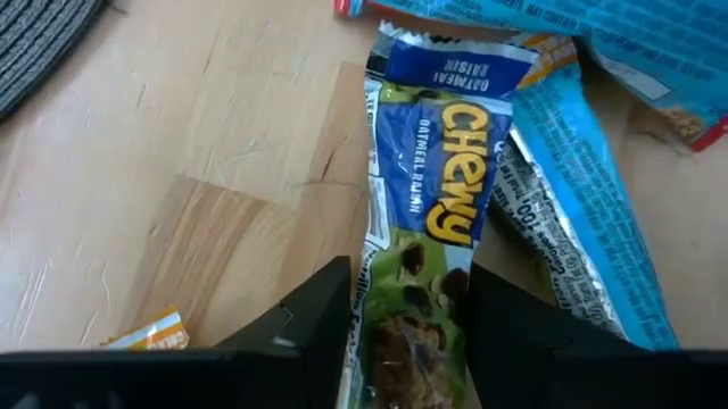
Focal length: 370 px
tool tip to the blue Chewy oatmeal-raisin bar at <438, 194>, in tool frame
I need it in metres. Answer in a sentence.
To bring the fingertips to the blue Chewy oatmeal-raisin bar at <438, 194>, the gripper must move 0.006 m to the right, 0.029 m up and 0.016 m back.
